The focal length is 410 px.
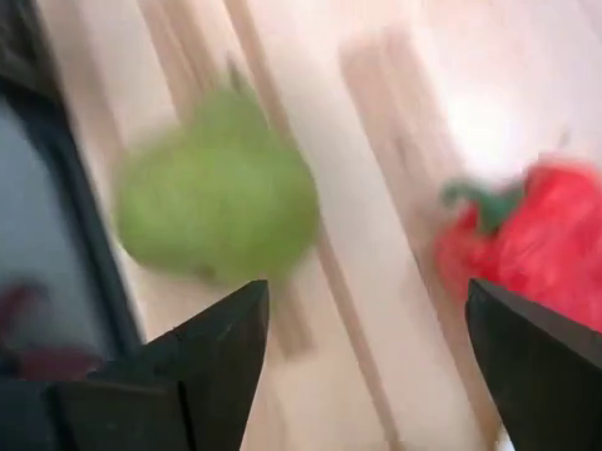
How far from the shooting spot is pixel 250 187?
0.140 metres

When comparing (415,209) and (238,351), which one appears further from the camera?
(415,209)

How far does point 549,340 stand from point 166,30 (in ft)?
0.734

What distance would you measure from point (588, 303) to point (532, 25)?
14.4cm

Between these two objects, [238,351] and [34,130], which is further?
[34,130]

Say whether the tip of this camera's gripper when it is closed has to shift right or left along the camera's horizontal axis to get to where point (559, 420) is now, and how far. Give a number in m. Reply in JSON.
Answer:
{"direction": "right", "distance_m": 0.025}

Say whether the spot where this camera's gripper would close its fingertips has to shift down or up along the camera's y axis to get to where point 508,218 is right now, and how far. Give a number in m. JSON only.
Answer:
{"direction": "up", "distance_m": 0.021}

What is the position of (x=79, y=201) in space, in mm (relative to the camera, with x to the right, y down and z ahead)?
(-112, -12, 216)

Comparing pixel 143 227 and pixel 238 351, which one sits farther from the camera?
pixel 143 227

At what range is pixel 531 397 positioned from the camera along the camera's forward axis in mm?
74

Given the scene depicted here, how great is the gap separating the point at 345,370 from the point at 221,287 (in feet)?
0.237

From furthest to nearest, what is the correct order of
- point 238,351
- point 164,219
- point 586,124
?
point 586,124, point 164,219, point 238,351

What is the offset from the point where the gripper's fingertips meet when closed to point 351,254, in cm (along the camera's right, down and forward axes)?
(0.6, -0.4, 9.0)

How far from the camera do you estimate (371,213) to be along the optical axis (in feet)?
0.651

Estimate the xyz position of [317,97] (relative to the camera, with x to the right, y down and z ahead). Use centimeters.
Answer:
(0.9, -6.5, 20.6)

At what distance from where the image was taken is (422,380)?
190mm

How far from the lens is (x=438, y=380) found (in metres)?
0.189

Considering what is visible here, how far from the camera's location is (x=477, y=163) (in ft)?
0.636

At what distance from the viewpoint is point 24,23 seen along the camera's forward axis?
213mm

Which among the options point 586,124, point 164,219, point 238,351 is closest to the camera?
point 238,351

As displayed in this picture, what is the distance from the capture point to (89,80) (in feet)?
0.723

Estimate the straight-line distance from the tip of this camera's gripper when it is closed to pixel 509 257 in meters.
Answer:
0.058

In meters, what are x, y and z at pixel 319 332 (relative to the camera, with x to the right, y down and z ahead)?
(0.009, 0.052, 0.198)

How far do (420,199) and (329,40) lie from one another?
9.3 centimetres

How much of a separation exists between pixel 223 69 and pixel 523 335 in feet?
0.619

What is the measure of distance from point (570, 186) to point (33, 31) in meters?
0.262

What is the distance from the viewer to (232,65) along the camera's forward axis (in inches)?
8.35
